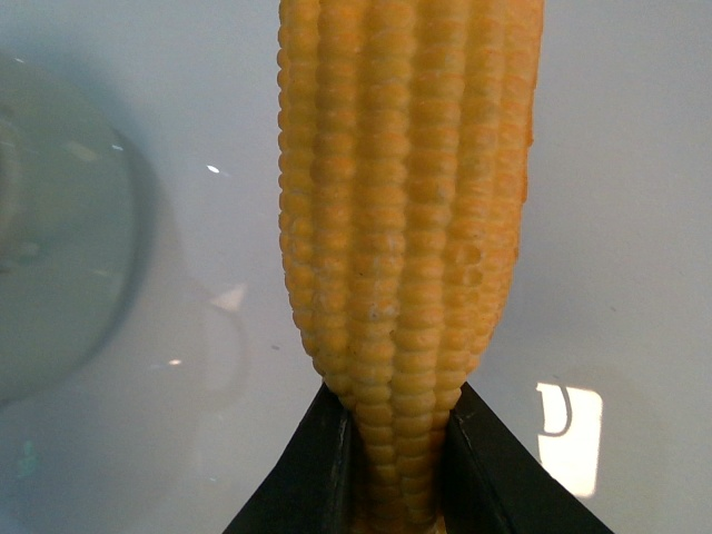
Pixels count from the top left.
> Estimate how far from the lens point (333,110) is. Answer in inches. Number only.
2.6
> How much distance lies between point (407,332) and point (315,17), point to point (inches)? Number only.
1.9
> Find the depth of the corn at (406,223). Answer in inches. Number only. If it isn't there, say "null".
2.6
